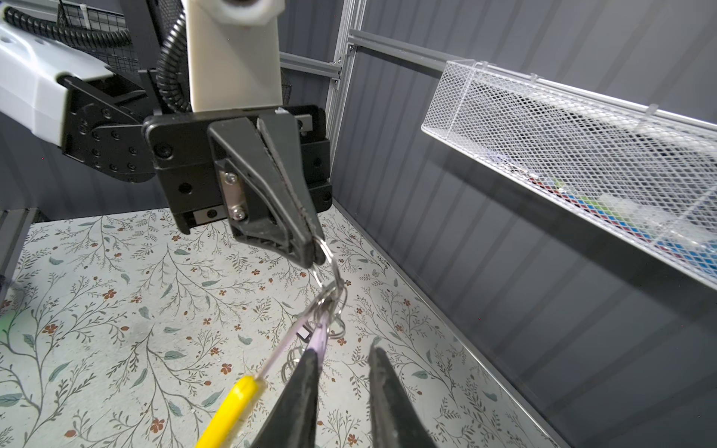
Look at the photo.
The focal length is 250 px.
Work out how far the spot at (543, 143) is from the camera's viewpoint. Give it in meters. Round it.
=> About 0.35 meters
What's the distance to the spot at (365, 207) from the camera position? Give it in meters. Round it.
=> About 0.82 meters
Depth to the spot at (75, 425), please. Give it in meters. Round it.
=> About 0.31 meters
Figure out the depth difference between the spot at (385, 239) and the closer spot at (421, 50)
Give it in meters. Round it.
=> About 0.22 meters
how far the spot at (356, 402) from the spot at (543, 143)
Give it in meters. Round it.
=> About 0.46 meters
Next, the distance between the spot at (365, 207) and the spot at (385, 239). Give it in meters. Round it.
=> About 0.12 meters
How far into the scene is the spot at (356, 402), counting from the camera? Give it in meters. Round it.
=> About 0.41 meters
